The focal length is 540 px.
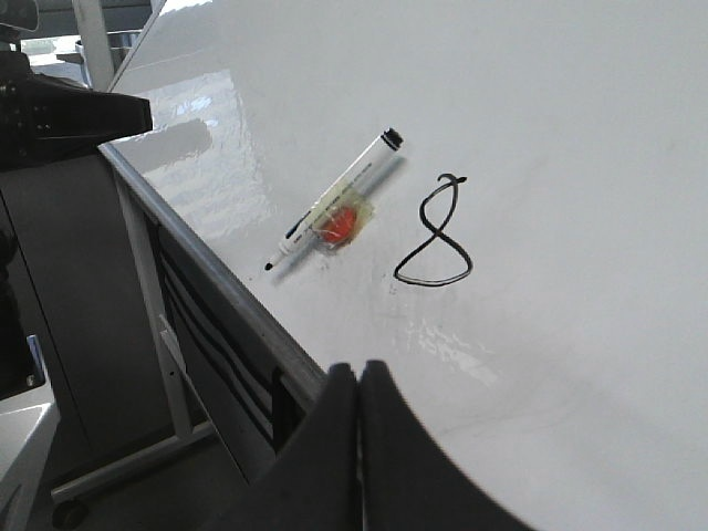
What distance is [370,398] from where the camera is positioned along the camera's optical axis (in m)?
0.09

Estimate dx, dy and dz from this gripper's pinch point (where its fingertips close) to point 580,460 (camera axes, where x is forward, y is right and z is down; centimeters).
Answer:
(11.6, 9.4, 5.6)

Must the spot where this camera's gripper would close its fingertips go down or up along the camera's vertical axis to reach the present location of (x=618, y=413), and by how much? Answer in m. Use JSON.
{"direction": "down", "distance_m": 0.035}

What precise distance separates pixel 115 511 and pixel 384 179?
4.037 feet

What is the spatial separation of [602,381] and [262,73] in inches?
17.24

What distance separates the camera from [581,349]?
249mm

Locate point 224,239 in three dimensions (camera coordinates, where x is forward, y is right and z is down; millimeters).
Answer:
(484, -120, -13)

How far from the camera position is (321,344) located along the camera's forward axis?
0.36 metres

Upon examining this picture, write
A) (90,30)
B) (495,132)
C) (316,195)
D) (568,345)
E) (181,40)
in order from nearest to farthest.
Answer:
(568,345)
(495,132)
(316,195)
(181,40)
(90,30)

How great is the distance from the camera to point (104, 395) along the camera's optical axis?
3.837 feet

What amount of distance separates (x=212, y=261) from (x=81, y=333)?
739 mm

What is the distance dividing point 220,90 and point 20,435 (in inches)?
15.03

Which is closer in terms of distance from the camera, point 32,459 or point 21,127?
point 21,127

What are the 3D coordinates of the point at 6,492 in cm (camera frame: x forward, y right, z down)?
(42.8, -27.7, 18.8)

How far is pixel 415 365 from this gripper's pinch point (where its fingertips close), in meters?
0.19

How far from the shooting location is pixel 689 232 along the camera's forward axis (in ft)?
0.78

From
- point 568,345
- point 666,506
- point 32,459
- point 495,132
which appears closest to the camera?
point 666,506

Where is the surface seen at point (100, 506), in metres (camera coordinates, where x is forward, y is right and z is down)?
(1.263, -0.597, 0.583)

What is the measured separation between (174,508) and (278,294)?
3.541 ft

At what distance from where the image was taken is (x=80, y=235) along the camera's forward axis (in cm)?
98.3

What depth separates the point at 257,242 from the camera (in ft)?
1.46

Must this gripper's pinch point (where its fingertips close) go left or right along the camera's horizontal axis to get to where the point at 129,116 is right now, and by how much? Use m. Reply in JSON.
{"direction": "left", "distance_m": 0.145}

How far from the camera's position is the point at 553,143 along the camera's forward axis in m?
0.30

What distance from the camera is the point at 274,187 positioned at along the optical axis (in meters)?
0.46

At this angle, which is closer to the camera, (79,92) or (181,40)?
(79,92)

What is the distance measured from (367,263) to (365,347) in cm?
5.7
